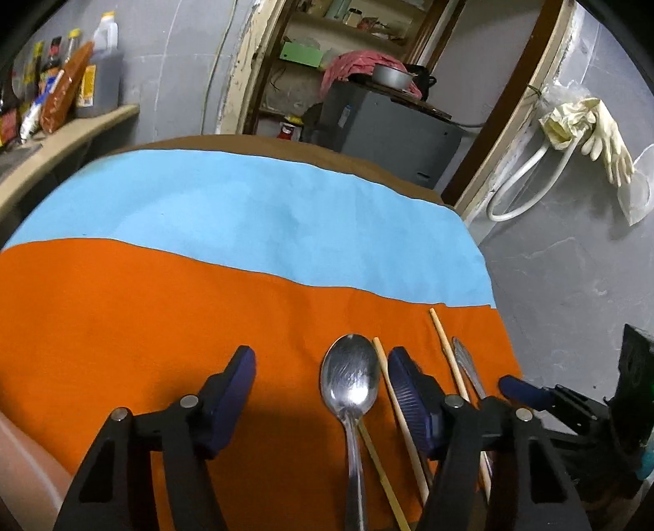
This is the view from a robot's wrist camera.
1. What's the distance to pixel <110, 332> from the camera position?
9.2 cm.
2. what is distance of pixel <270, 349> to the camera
12.6 cm.
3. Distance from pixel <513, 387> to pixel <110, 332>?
29.0 cm.
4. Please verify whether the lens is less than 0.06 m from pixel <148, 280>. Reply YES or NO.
NO.
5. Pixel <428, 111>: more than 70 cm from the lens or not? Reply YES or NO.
YES.
